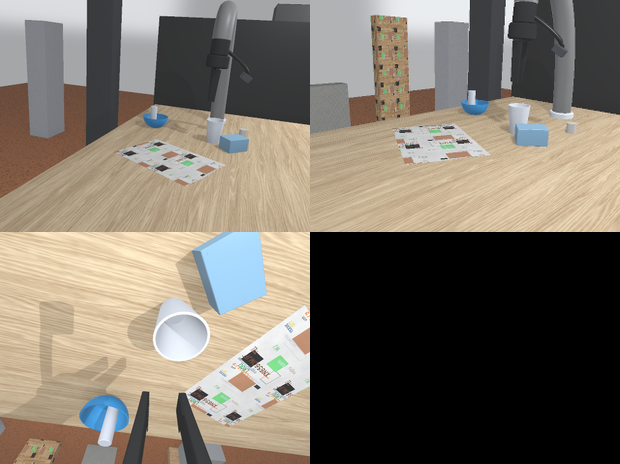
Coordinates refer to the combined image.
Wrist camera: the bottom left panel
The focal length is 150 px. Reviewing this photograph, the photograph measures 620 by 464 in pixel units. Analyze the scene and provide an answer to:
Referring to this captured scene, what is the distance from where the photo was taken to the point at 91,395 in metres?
0.367

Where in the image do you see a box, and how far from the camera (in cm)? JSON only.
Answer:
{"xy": [231, 269], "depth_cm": 17.3}

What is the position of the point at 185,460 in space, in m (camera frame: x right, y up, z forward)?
(0.350, -1.286, 1.722)

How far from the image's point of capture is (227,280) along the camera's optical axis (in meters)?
0.179

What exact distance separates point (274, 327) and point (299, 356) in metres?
0.101

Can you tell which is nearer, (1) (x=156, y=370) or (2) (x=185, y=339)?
(2) (x=185, y=339)

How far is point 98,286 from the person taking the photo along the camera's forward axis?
228 millimetres

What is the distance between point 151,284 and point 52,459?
237.7cm

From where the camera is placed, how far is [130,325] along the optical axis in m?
0.264

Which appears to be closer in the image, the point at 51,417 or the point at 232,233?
the point at 232,233

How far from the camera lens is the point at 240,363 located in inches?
12.24

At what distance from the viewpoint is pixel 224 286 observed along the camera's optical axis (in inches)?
7.21

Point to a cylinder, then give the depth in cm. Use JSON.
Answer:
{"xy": [108, 427], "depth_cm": 32.1}

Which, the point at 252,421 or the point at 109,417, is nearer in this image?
the point at 109,417

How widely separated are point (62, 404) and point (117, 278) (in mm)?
345

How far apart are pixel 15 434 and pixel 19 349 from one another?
2.327 meters

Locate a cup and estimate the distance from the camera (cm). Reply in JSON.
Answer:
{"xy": [179, 332], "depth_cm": 23.7}

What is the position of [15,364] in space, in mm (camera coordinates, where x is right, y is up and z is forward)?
(-288, -36, 313)

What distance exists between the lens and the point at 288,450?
529 mm

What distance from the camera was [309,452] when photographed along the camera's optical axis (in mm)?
539

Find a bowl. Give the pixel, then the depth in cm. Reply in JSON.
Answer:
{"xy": [99, 412], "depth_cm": 38.3}
